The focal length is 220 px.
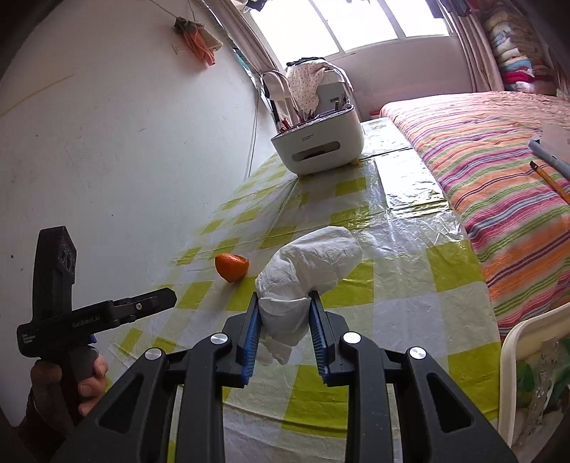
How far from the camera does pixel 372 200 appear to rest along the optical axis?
30.0 cm

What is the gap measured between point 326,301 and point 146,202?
0.702m

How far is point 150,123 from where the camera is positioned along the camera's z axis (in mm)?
644

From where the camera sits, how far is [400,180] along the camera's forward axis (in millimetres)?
310

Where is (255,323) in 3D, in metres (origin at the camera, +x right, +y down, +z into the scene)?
(-0.013, 0.036, 0.093)

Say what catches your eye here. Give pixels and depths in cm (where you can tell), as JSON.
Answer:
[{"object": "white bin", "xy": [513, 356]}, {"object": "crumpled tissue", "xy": [306, 263], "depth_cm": 11.8}]

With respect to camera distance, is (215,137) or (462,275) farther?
(215,137)

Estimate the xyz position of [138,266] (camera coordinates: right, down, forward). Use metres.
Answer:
(-0.470, 0.077, 0.584)

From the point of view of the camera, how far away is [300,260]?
119 mm

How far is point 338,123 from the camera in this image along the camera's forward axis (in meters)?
0.382

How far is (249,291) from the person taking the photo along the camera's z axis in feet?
0.855

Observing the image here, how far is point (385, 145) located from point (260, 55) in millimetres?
1465

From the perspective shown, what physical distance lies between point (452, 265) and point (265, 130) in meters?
1.483

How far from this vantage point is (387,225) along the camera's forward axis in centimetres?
24.2

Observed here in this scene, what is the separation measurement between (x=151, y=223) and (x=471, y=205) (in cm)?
82.7

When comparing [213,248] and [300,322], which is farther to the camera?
[213,248]

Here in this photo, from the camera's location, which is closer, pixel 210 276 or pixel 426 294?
pixel 426 294

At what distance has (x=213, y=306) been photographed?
26.7 cm
